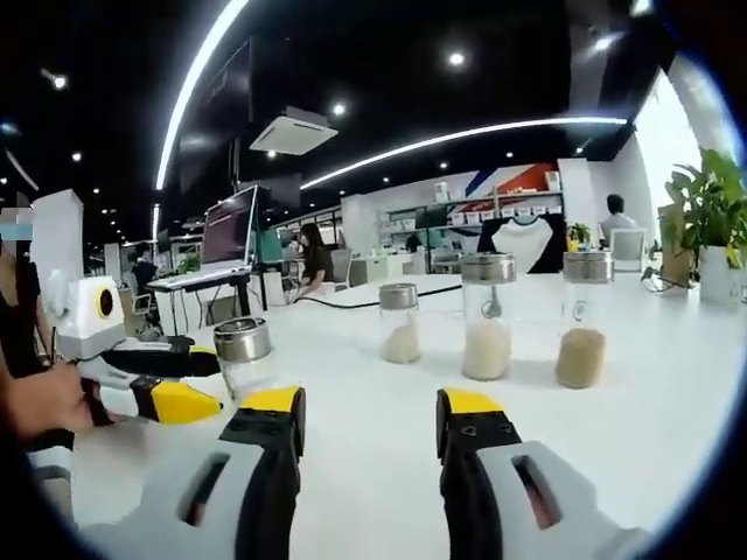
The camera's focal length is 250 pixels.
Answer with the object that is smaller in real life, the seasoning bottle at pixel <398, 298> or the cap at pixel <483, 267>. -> cap
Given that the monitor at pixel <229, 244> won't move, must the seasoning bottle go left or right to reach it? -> left
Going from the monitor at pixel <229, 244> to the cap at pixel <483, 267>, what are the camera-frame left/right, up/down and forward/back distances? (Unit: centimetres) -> right 53.8; down 10.1; back 47.2
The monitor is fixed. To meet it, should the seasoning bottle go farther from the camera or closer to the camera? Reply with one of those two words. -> farther
